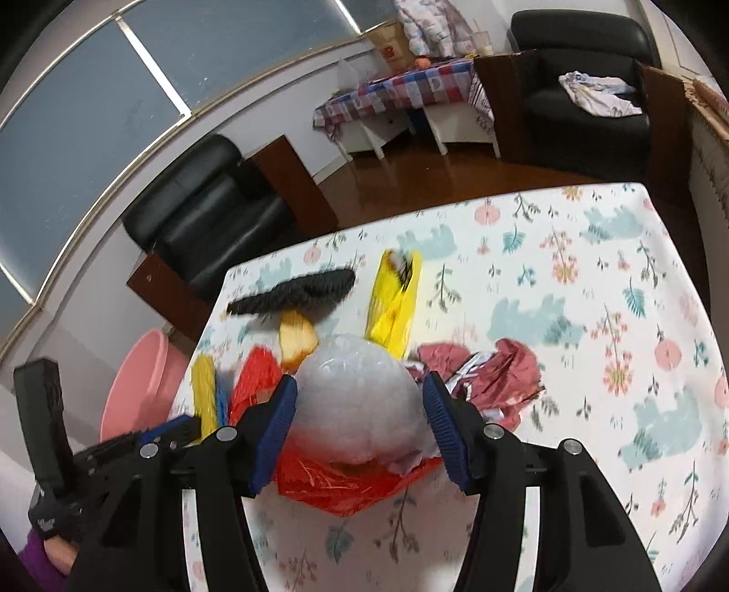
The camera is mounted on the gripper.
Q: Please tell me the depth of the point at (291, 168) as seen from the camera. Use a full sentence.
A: The point at (291, 168) is at a depth of 42.1 in.
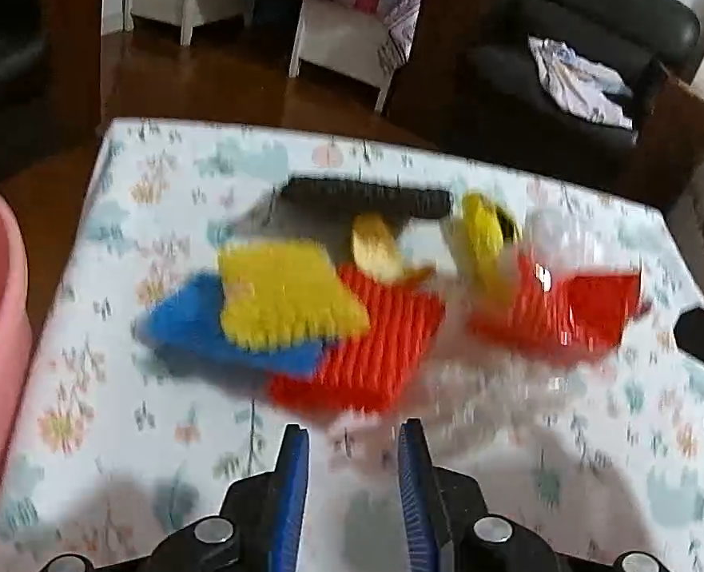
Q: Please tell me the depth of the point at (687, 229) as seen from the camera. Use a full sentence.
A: The point at (687, 229) is at a depth of 42.6 in.
